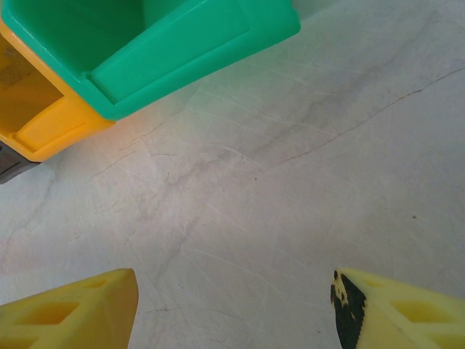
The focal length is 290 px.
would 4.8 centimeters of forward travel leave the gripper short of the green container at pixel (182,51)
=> Yes
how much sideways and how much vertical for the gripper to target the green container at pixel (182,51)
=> 2.2 centimeters left, 6.6 centimeters up
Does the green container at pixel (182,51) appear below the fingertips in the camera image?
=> No
